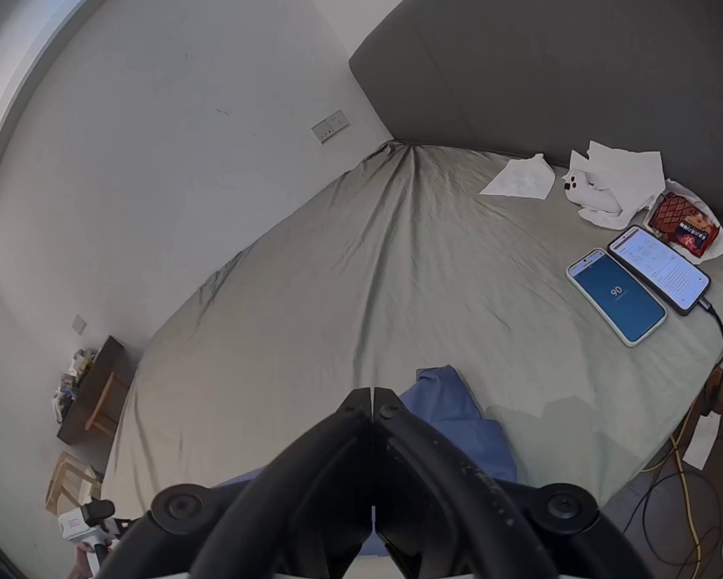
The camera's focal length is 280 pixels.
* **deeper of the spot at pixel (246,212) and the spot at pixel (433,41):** the spot at pixel (246,212)
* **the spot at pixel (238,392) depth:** 0.57 m
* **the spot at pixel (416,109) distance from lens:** 0.84 m
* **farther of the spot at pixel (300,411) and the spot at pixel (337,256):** the spot at pixel (337,256)
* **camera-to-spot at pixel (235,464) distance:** 0.42 m
